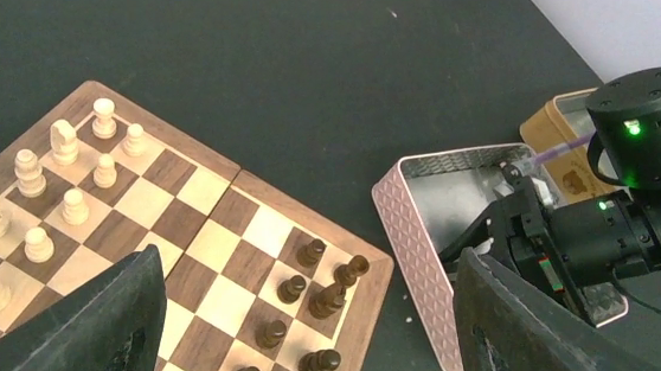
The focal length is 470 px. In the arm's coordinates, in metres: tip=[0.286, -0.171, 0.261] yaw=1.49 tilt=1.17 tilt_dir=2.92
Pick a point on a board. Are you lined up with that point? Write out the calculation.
Board: at (226, 232)
Going straight down, the gripper lands: below the picture
Gap right in the picture ~ 0.012 m
Gap up in the picture ~ 0.115 m
Picture right, in the arm's axes = (cos(yaw), sin(yaw)) = (cos(1.49), sin(1.49)) = (0.081, 0.997)
Picture up, in the arm's axes = (-sin(yaw), cos(yaw)) = (-0.997, 0.081)
Move = gap right * picture right + gap up * picture up = 0.012 * (0.081, 0.997) + 0.115 * (-0.997, 0.081) = (-0.114, 0.021) m
Goal = tip + move = (0.286, -0.171) + (-0.114, 0.021) = (0.172, -0.150) m
Distance to move = sqrt((-0.114)**2 + 0.021**2) = 0.116 m
Lined up (within 0.02 m)? 0.116 >= 0.02, so no
